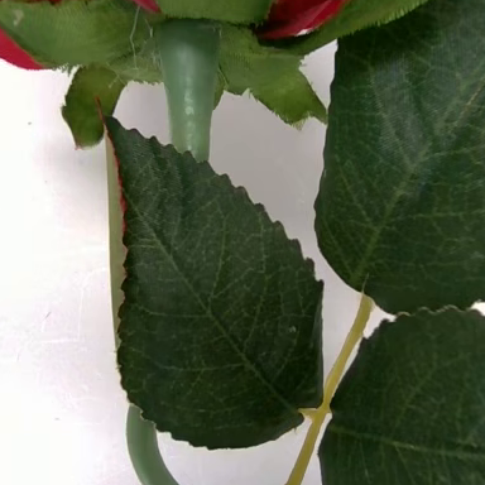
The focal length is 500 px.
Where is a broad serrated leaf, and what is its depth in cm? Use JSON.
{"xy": [215, 320], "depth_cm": 7.3}
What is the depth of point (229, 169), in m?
0.155
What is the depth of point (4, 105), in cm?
14.1
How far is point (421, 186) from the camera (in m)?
0.068
